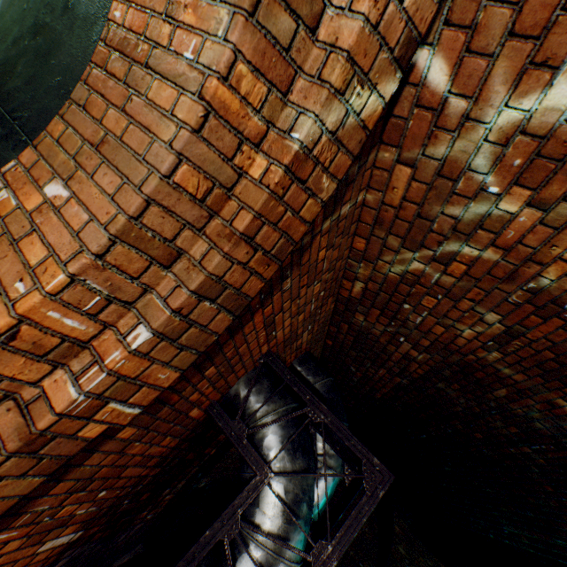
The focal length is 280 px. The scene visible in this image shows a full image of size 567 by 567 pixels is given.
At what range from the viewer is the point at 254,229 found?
3.66ft

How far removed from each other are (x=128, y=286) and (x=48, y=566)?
2.45m

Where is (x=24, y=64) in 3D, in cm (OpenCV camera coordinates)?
(-265, -224, 290)

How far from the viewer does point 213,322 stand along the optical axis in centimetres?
129

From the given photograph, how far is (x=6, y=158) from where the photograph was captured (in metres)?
2.37

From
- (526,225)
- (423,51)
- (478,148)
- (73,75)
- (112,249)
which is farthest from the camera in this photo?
(73,75)

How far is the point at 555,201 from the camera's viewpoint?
54.7 inches

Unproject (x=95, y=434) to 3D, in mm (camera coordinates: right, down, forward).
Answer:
(-809, 649, 1218)

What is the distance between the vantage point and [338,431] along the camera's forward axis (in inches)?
86.0

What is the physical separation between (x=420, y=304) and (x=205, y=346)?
1935 millimetres

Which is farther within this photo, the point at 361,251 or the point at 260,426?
the point at 361,251

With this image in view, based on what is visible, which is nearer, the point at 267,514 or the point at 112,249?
the point at 112,249

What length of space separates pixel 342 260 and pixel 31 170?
2079 mm

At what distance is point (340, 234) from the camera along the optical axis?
2.12 m

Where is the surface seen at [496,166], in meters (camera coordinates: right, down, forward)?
(1.07, -0.58, 1.42)

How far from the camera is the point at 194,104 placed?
0.84 m

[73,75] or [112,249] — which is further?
[73,75]

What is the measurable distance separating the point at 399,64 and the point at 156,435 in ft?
8.05

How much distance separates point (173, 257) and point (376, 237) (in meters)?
1.63

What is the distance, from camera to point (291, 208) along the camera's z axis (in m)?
1.19

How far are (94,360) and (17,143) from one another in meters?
2.61

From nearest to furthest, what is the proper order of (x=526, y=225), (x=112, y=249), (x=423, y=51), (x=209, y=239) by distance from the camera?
(x=112, y=249)
(x=209, y=239)
(x=423, y=51)
(x=526, y=225)

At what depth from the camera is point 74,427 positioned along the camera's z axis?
3.57ft
